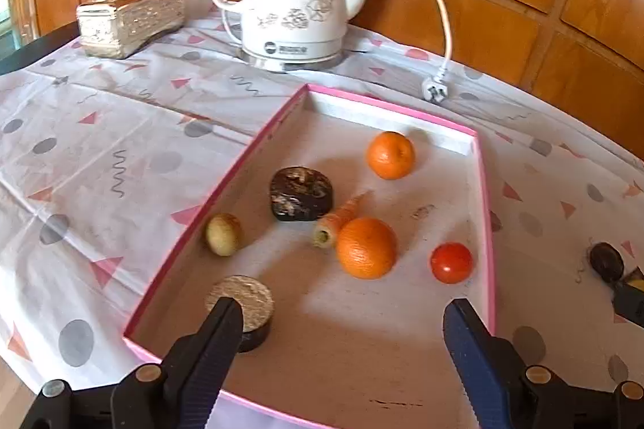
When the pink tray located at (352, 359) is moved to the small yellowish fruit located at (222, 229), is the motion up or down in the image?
up
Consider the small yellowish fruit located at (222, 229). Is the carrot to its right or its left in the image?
right
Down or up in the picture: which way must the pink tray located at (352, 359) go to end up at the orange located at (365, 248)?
up
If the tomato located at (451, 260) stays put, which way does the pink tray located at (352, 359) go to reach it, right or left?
right
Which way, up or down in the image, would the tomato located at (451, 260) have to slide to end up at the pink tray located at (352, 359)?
down
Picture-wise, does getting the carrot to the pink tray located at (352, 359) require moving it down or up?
down
